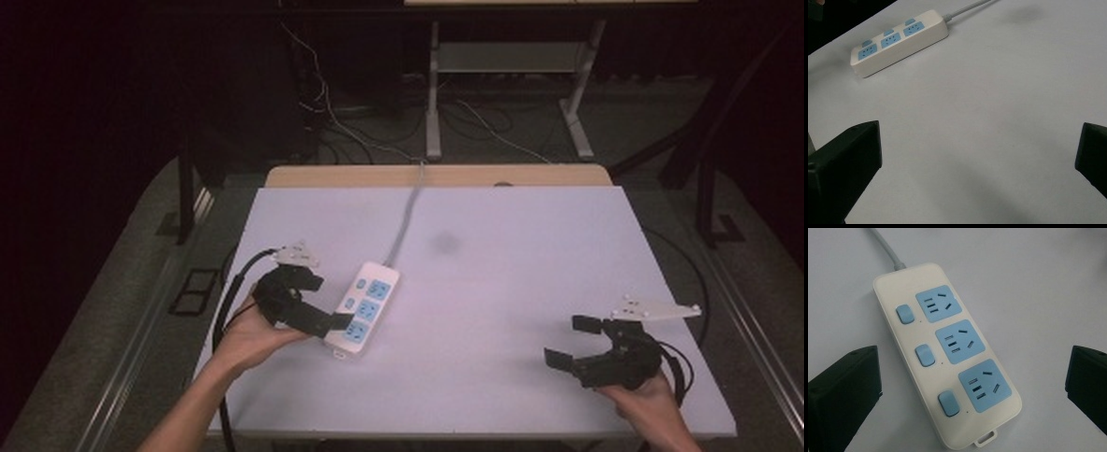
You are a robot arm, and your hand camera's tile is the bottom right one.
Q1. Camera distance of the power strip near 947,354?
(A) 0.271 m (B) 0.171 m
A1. B

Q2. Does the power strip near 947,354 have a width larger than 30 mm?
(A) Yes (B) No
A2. A

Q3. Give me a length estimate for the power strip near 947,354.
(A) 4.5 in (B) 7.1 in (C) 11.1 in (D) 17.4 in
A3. B

